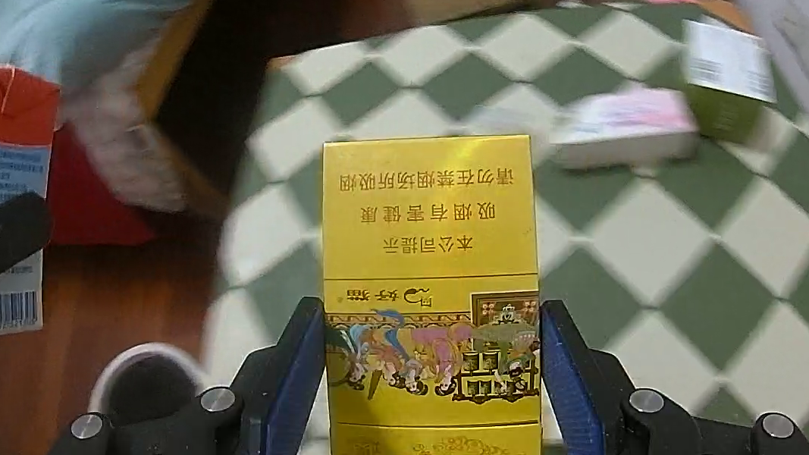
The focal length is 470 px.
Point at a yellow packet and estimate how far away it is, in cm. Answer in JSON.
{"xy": [432, 274], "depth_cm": 11.3}
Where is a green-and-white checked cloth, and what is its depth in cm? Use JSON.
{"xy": [722, 271], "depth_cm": 28.5}
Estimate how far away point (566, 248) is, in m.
0.324
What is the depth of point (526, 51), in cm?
43.9
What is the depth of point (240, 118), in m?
1.119
